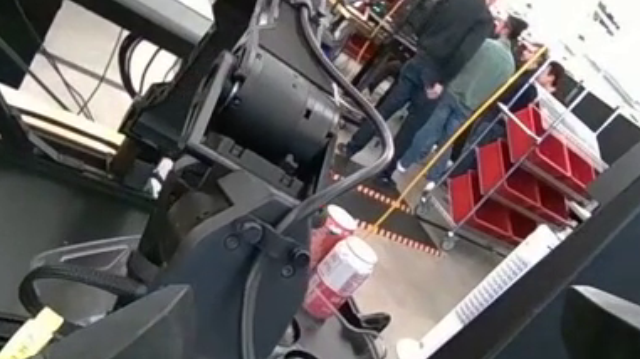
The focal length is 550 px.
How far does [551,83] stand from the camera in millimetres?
4311

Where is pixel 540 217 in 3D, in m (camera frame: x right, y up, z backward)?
(1.762, -0.305, -4.314)

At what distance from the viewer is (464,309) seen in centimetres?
250.1

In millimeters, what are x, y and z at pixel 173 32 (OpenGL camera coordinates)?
(-253, 253, -964)

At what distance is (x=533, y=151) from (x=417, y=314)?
1.70 m

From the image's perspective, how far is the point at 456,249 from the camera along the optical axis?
14.593 feet

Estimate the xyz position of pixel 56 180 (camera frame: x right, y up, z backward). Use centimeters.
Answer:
(-33.5, -0.2, -69.6)

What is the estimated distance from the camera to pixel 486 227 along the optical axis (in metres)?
4.40

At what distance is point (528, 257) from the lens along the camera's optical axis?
239.0 cm

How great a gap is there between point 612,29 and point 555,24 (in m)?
0.42

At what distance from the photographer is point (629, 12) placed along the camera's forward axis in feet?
13.19

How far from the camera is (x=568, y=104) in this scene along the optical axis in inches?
167.16

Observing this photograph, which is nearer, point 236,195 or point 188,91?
point 236,195

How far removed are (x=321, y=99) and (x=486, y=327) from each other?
1.69 meters

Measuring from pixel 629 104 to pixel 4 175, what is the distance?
4304mm

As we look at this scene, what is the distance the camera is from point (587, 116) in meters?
4.16

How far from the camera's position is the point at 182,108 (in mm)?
666

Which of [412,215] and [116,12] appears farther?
[412,215]

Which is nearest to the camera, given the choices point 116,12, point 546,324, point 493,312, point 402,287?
point 116,12

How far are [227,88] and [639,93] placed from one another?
4.42 metres

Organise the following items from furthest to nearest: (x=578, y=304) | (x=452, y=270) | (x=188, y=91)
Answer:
(x=452, y=270) → (x=188, y=91) → (x=578, y=304)

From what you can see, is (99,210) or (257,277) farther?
(99,210)

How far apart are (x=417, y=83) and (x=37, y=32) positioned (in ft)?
10.29
